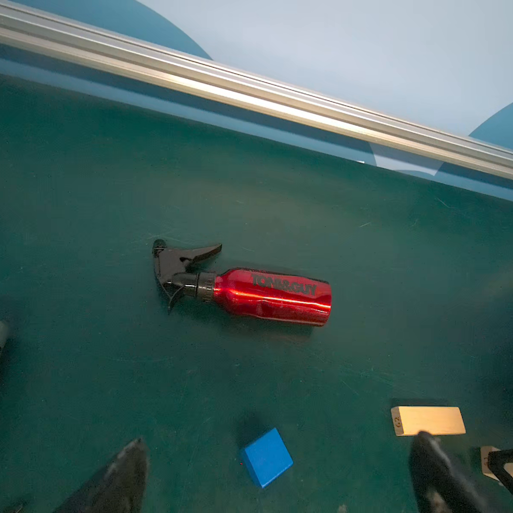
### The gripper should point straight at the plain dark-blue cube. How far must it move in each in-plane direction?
In the plane at right angles to the fingers, the tool must move to align with the plain dark-blue cube by 0.6 cm to the left and 13.0 cm down.

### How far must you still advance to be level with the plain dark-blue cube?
Measured along the approach axis, the fingertips are short of the plain dark-blue cube by 8.2 cm.

